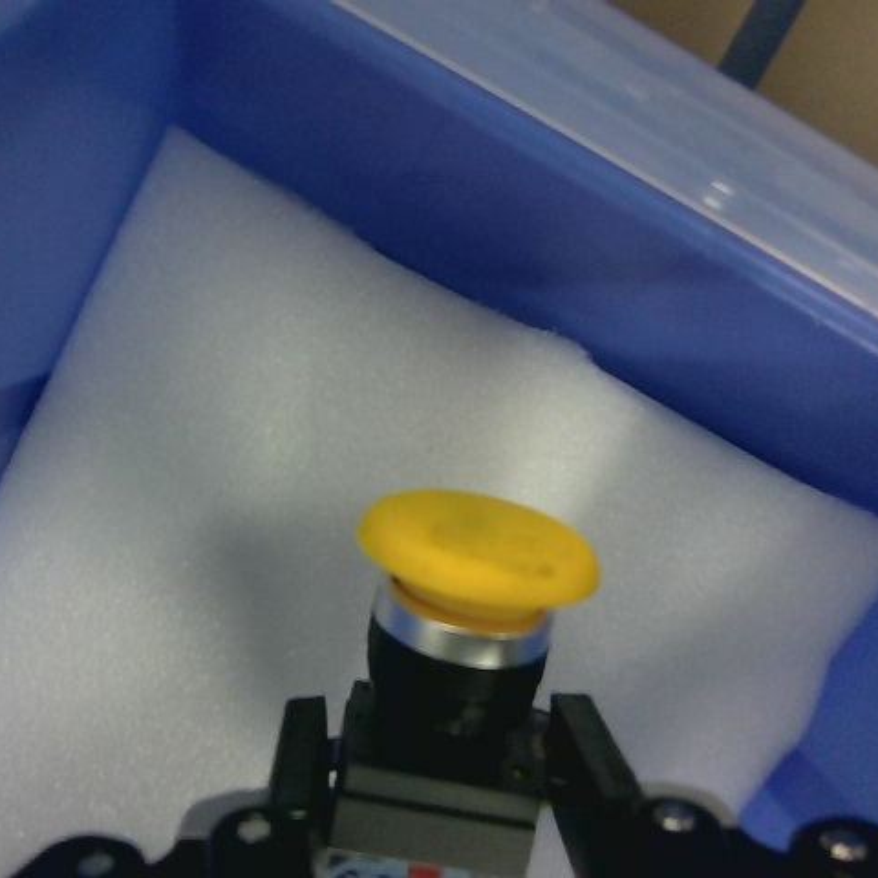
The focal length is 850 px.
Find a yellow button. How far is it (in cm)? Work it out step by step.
Location: (487, 558)
Edges: (361, 528), (595, 589)
Size in pixels = √((595 - 361)² + (589 - 528)²) = 242 px
Physical size ≈ 4.2 cm
Depth = focal length × physical size / size in pixels = 850 × 4.2 / 242 = 14.8 cm
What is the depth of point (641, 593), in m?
0.179
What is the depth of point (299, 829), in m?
0.114
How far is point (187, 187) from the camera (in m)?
0.160
